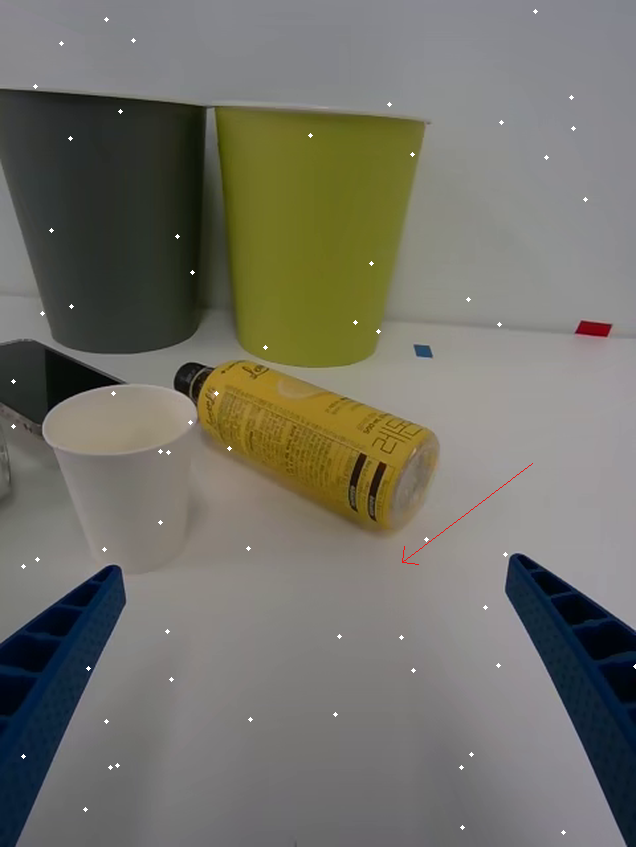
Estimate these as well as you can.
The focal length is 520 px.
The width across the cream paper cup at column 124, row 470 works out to 6.2 centimeters.
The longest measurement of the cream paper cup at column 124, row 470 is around 10.0 centimeters.
